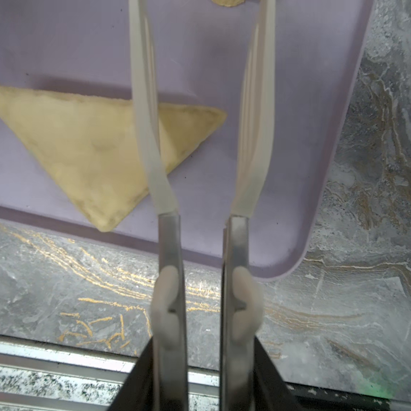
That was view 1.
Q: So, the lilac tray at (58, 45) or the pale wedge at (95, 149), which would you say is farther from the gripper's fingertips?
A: the lilac tray
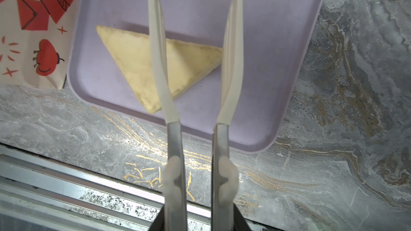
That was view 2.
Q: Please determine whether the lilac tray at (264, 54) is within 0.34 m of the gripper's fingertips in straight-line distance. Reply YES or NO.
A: YES
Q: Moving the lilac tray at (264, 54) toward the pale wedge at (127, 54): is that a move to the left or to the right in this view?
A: left
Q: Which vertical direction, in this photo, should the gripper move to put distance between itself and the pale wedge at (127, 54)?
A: down
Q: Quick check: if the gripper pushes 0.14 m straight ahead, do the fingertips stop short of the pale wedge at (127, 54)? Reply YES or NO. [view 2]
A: NO
